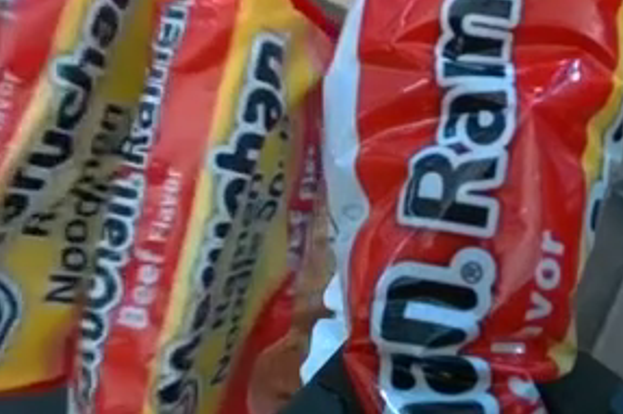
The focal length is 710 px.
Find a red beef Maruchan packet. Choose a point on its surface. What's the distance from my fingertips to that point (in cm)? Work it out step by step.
Where the fingertips would meet: pixel (440, 318), depth: about 11.0 cm
Red beef Maruchan packet: pixel (482, 144), depth: about 7.5 cm
Forward = object depth - fingertip depth = 7.5 - 11.0 = -3.5 cm
Right of the fingertips: about 0.1 cm
Down from the fingertips: about -2.5 cm
Total distance = sqrt(forward^2 + right^2 + down^2) = sqrt((-3.5)^2 + 0.1^2 + (-2.5)^2) = 4.3 cm
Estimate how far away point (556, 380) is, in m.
0.074
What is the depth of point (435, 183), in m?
0.075
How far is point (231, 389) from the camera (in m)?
0.156
